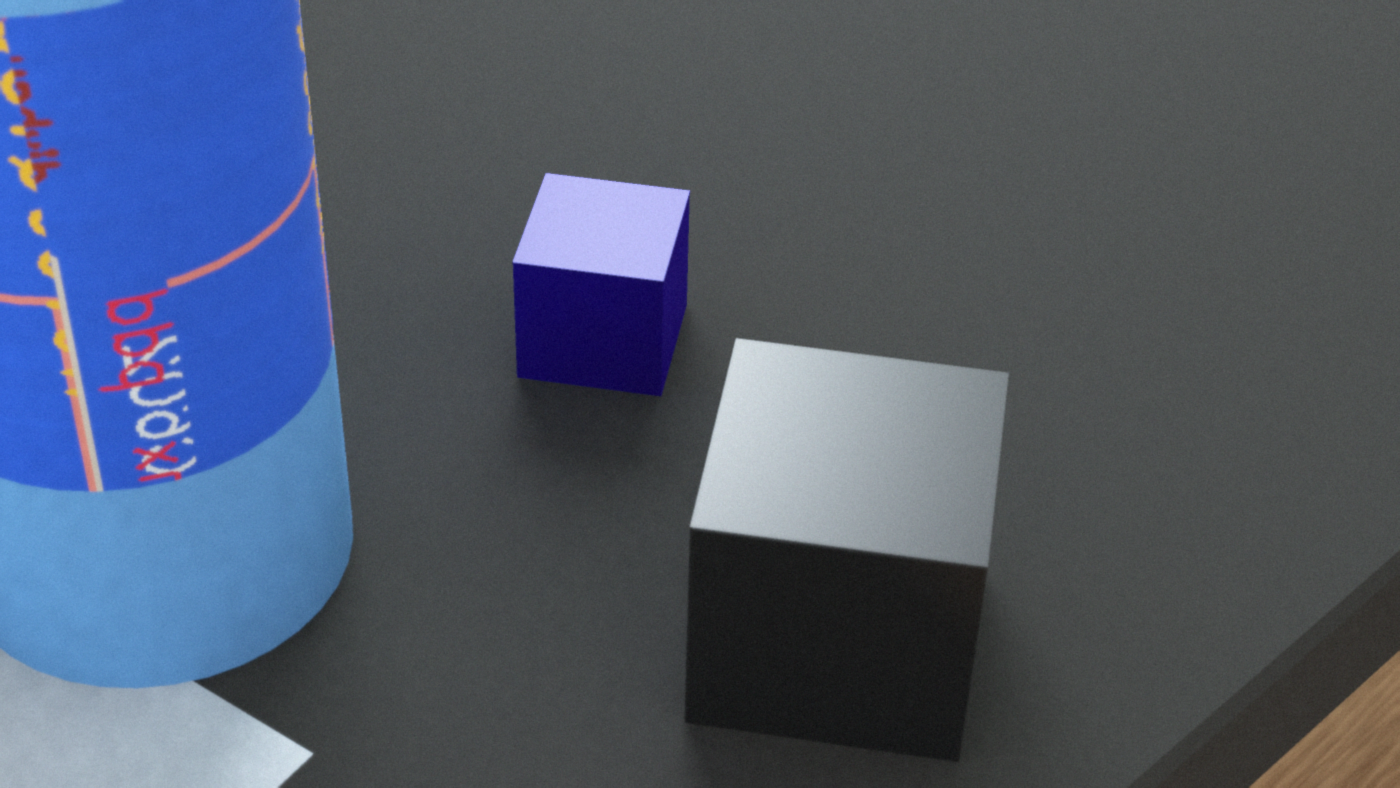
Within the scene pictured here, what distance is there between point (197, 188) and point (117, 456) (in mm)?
43

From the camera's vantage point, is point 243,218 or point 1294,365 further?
point 1294,365

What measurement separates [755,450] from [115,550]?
0.090 m

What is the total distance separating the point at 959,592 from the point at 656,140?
16.1 cm

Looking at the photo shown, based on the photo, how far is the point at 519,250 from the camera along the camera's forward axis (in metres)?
0.387

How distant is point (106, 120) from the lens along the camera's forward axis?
28.3cm

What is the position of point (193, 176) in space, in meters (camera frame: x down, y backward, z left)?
(-0.027, -0.295, 0.063)

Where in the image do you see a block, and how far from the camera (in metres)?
[601, 284], 0.385 metres

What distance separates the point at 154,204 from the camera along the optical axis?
11.56 inches

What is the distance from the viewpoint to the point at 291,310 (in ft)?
1.058

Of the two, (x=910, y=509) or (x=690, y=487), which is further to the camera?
(x=690, y=487)

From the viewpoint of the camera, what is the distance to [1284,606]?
36.6 centimetres

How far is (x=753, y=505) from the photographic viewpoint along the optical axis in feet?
1.057

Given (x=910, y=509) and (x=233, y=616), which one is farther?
(x=233, y=616)

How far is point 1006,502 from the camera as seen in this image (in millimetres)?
381

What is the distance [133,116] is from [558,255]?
112 millimetres

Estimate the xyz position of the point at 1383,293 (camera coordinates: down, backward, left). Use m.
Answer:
(-0.018, -0.424, -0.122)

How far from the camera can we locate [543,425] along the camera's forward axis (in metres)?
0.393
